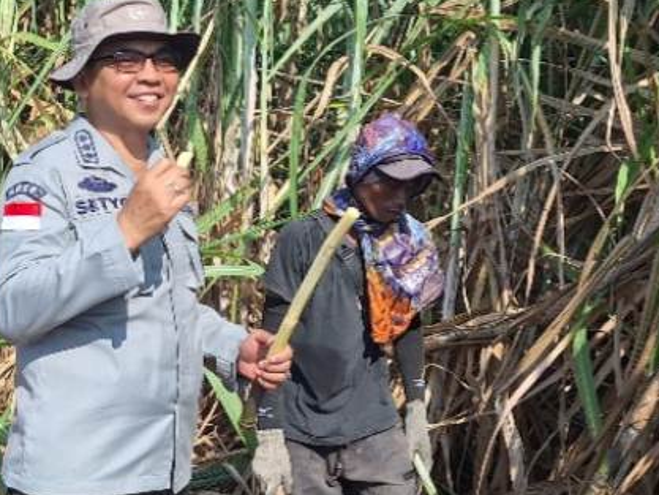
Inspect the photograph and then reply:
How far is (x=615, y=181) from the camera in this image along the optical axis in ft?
8.93

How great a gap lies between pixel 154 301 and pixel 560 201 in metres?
1.02

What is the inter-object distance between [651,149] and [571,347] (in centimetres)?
42

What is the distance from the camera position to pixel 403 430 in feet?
8.98

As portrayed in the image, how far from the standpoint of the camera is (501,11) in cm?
287

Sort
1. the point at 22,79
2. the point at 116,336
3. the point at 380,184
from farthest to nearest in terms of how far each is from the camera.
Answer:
1. the point at 22,79
2. the point at 380,184
3. the point at 116,336

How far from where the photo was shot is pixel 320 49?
9.98ft

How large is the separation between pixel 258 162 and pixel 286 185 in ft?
0.66

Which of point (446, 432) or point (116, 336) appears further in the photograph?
point (446, 432)

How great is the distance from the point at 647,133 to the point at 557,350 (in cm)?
41

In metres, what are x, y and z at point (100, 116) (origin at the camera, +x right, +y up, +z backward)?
(-0.33, 0.19, -1.92)

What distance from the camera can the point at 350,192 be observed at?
100 inches

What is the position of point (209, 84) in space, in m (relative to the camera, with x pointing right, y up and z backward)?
(-0.27, 0.36, -2.99)

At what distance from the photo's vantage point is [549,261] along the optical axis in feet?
8.95

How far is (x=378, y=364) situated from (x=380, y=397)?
2.6 inches

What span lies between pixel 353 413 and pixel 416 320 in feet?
0.72

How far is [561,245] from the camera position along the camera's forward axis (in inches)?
102

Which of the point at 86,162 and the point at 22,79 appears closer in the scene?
the point at 86,162

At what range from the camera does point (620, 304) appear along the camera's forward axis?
8.13 feet

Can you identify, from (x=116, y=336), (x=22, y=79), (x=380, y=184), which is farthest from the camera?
(x=22, y=79)

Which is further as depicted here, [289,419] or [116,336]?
[289,419]

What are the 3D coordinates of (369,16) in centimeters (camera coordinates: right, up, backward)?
(9, 52, -301)

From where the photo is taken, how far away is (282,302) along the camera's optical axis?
8.28ft
